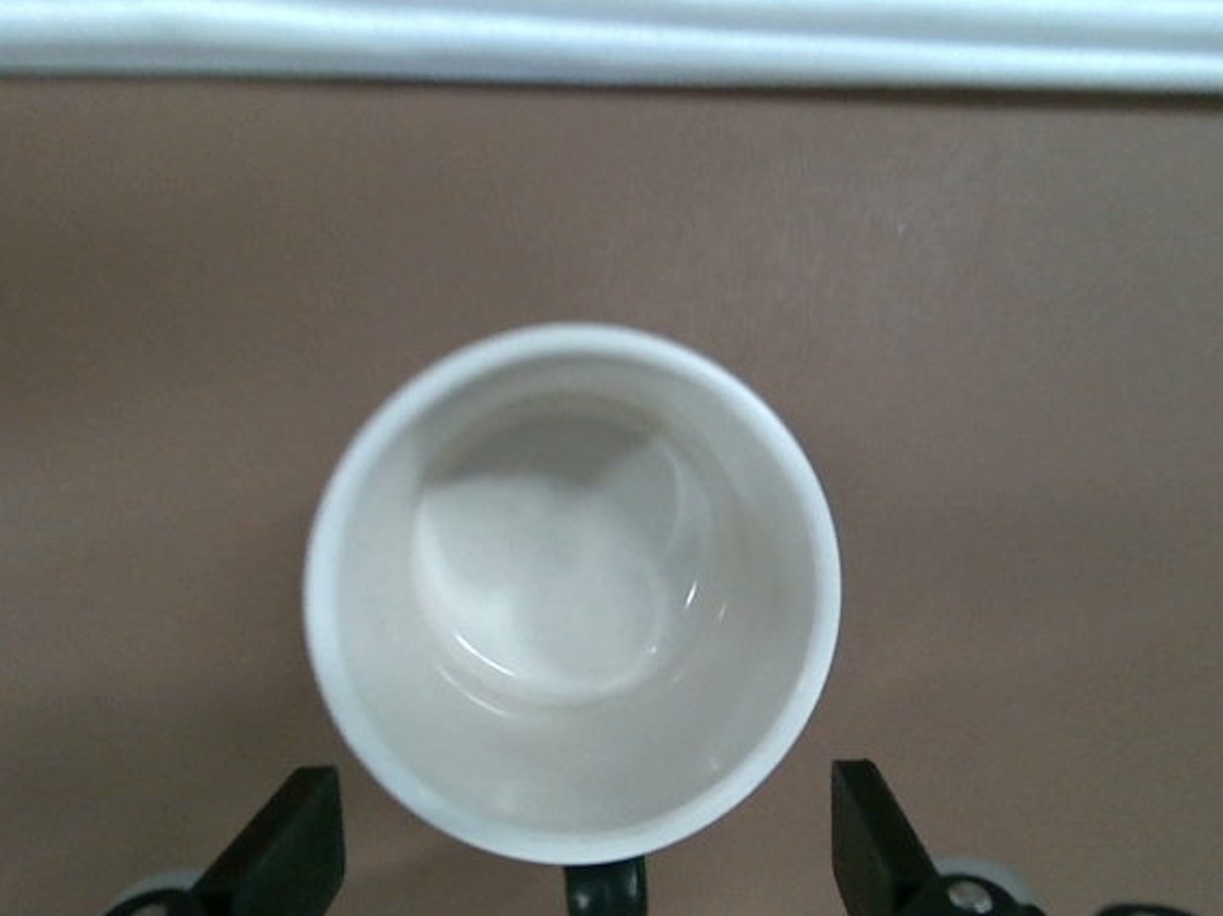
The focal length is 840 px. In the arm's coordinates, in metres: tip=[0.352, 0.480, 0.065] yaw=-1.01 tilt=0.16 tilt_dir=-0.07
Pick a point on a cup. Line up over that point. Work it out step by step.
Cup: pixel (577, 566)
Going straight down, the gripper lands at: (583, 700)
Offset right in the image ≈ -0.001 m
Offset up in the image ≈ 0.035 m
Image right, in the arm's axes = (cos(yaw), sin(yaw)) = (cos(-1.01), sin(-1.01)) = (0.532, -0.847)
Image up, in the arm's axes = (-sin(yaw), cos(yaw)) = (0.847, 0.532)
Move = offset right * image right + offset up * image up = -0.001 * (0.532, -0.847) + 0.035 * (0.847, 0.532) = (0.029, 0.019) m
New position = tip + move = (0.352, 0.480) + (0.029, 0.019) = (0.381, 0.499) m
Length of the move = sqrt(0.029^2 + 0.019^2) = 0.035 m
Lined up already (within 0.02 m)? 0.035 >= 0.02, so no
